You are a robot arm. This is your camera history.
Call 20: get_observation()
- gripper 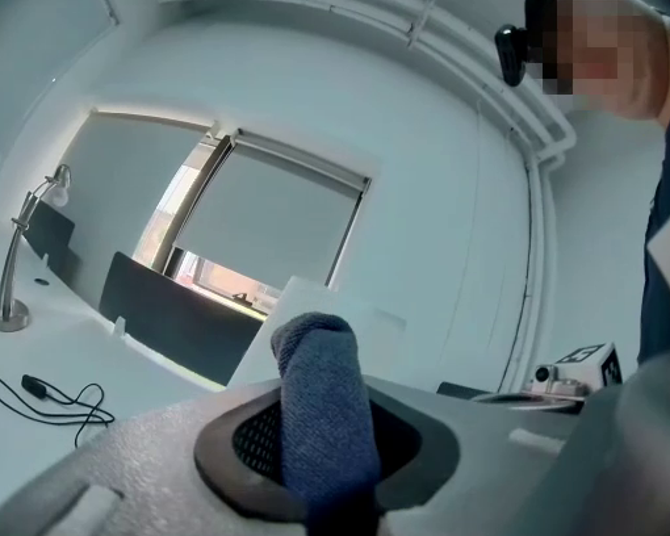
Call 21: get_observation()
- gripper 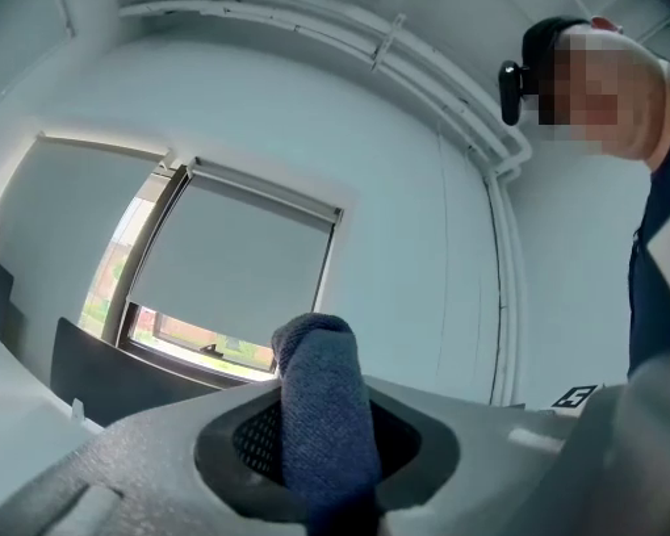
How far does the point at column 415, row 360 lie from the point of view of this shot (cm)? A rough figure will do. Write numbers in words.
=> Seventy-two centimetres.
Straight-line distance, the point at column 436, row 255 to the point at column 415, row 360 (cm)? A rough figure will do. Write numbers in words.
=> Forty-nine centimetres.
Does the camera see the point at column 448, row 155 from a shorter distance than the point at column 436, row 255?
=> No.
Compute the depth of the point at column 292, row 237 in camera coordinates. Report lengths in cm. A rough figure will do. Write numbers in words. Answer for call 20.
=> Eighty-six centimetres.
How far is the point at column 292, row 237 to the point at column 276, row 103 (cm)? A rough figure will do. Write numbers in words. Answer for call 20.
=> Sixty-six centimetres.
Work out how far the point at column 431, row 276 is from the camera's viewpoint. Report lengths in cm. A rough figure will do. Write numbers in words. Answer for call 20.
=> Seventy-nine centimetres.
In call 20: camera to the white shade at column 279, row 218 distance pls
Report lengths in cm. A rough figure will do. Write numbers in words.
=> Eighty-six centimetres.
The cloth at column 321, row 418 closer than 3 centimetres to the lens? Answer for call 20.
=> No.
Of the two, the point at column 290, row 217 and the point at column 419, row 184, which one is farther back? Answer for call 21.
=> The point at column 419, row 184.
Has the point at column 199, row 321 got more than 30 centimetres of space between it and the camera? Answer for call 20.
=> Yes.
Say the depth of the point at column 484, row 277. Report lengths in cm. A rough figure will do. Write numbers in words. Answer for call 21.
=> One hundred two centimetres.
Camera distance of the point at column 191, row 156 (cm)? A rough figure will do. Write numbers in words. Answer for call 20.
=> Eighty-one centimetres.
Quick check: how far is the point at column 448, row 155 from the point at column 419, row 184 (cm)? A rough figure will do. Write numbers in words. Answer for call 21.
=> Fifty-seven centimetres.
